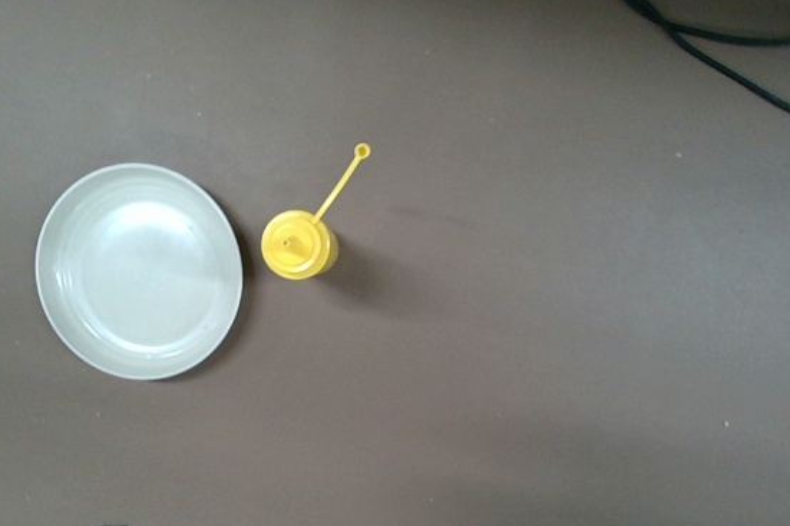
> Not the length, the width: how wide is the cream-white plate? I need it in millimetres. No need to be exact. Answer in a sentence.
The cream-white plate measures 196 millimeters across.
